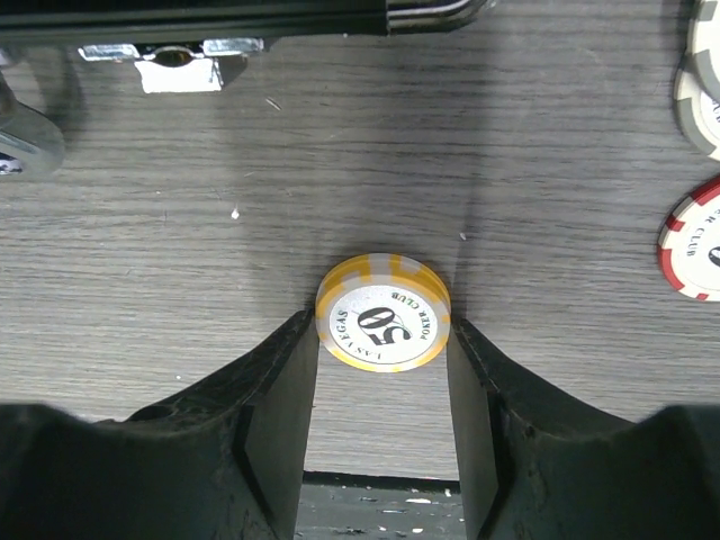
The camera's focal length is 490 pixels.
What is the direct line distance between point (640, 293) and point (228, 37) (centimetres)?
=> 12.3 cm
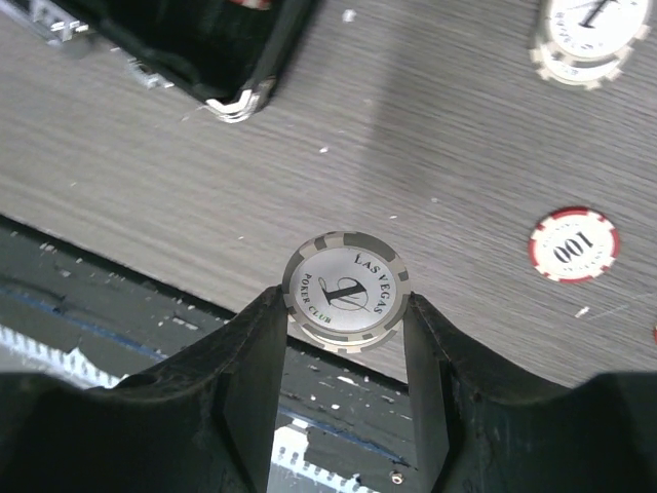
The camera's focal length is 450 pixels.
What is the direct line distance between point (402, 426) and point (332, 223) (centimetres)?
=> 15.7 cm
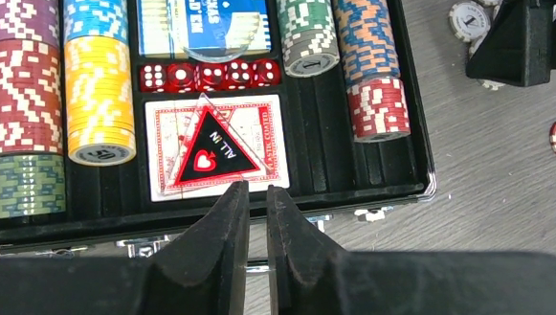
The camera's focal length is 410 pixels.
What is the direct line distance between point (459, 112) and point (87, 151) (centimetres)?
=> 28.8 cm
